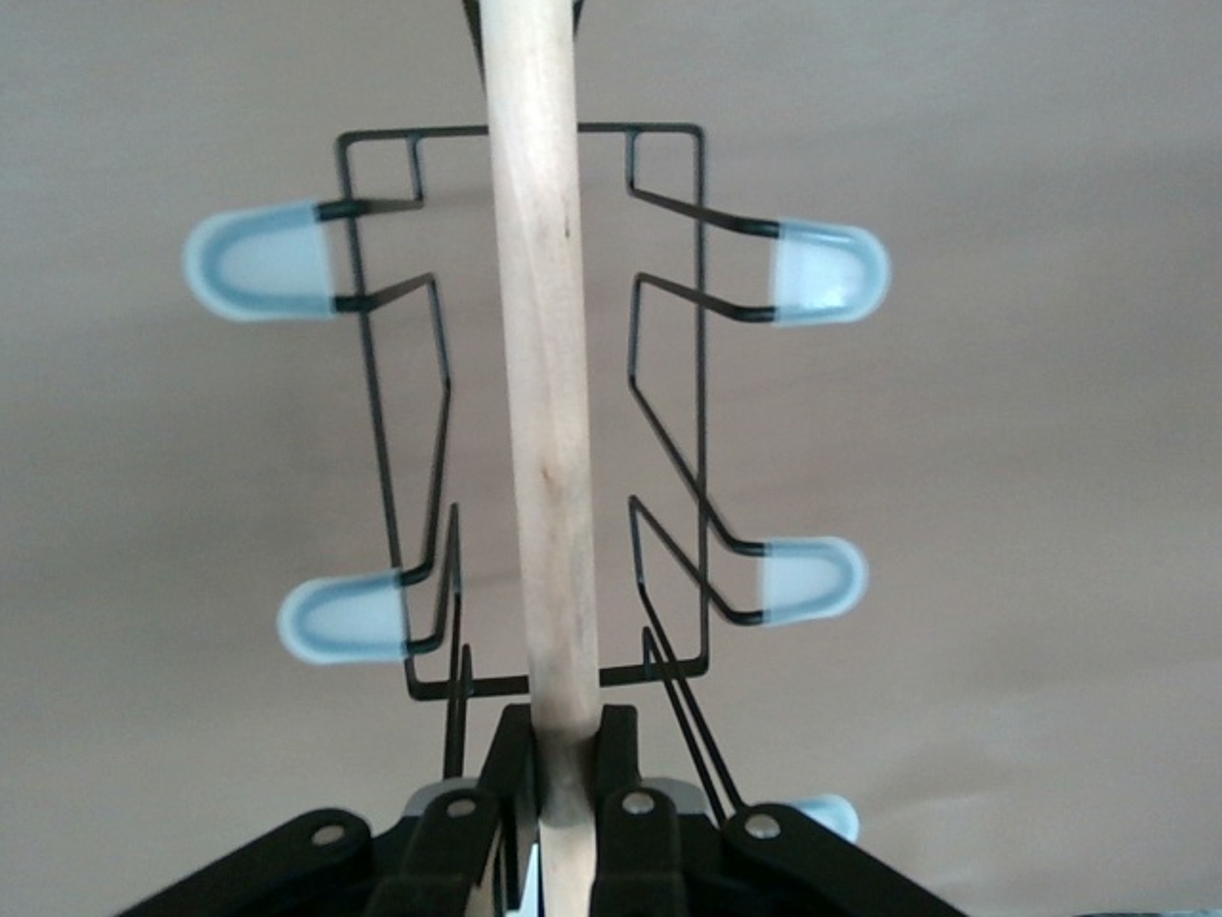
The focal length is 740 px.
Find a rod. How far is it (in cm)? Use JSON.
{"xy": [539, 383], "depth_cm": 12.0}
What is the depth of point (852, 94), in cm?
40.7
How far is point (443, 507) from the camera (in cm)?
49.3
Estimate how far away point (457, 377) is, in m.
0.457
